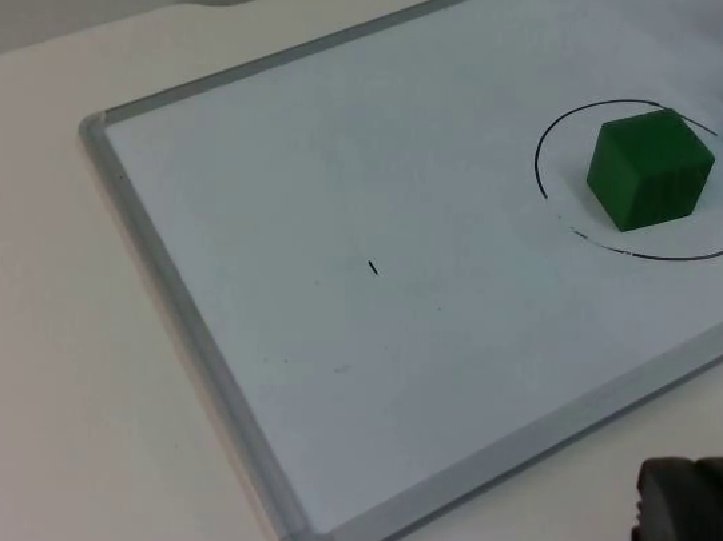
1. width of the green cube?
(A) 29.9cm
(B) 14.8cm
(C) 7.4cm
(C) 7.4cm
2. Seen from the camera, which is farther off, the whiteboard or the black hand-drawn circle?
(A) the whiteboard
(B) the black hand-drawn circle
(B) the black hand-drawn circle
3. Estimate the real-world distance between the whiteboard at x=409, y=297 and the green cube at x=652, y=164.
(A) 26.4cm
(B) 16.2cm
(B) 16.2cm
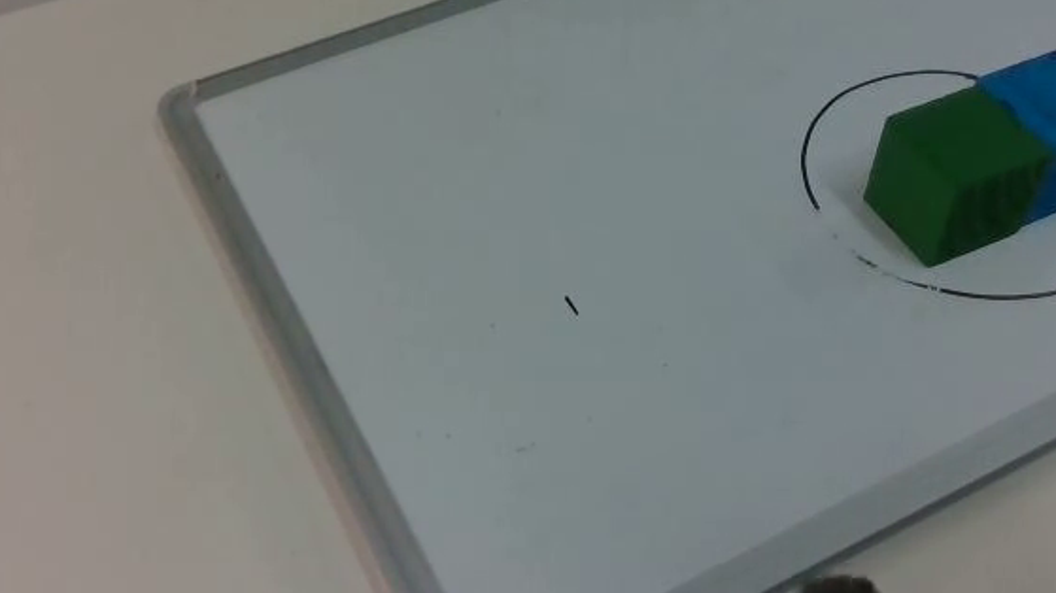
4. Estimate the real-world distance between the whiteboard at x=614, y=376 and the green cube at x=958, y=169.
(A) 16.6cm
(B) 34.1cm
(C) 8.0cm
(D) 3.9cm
(A) 16.6cm
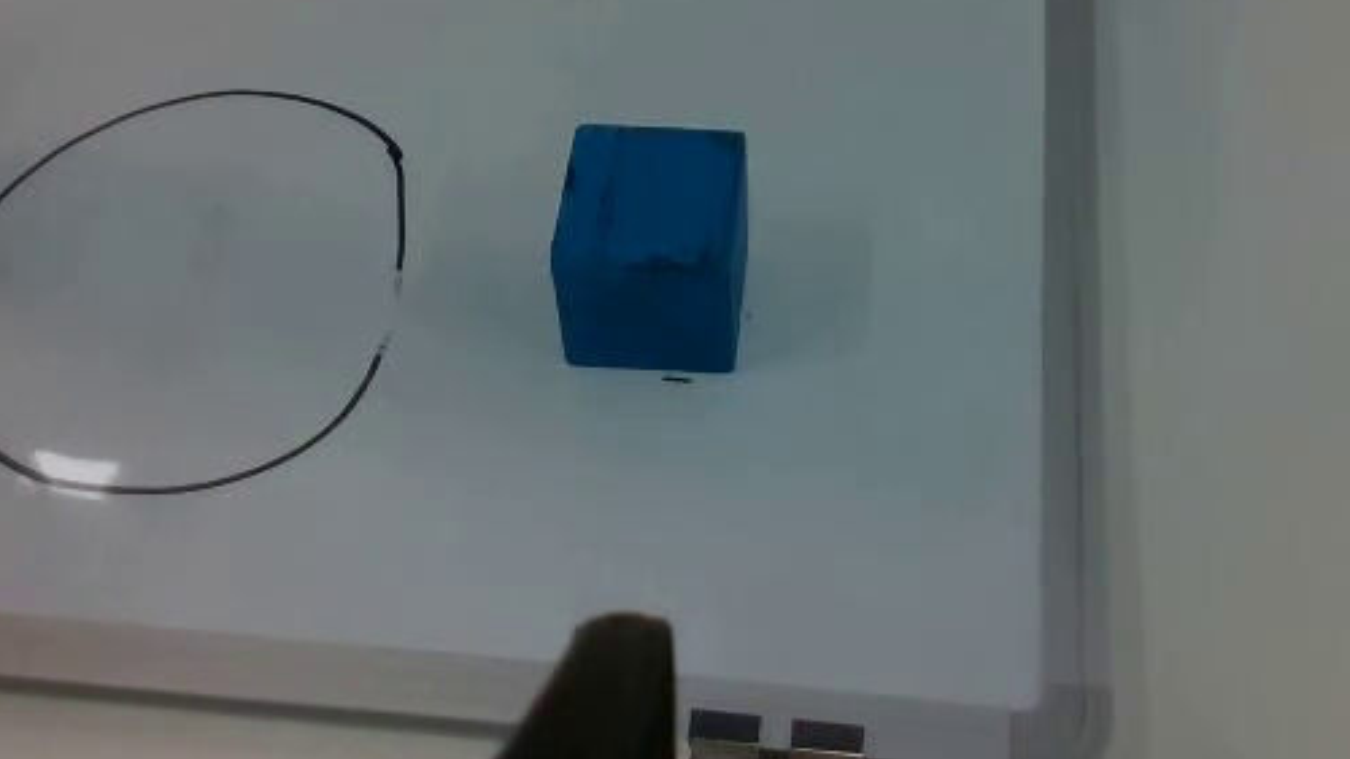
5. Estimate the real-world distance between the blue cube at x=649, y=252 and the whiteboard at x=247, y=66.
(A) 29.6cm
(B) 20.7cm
(B) 20.7cm
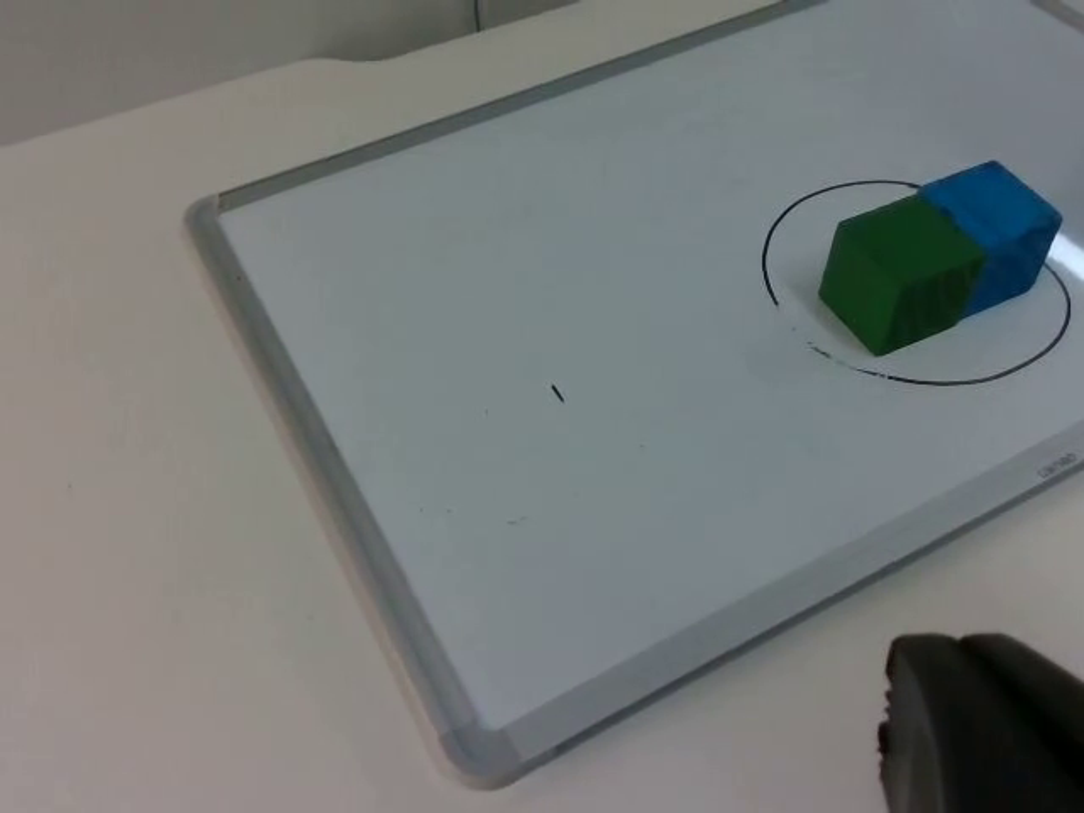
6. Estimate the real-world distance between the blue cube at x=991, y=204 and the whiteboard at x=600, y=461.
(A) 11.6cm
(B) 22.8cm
(B) 22.8cm
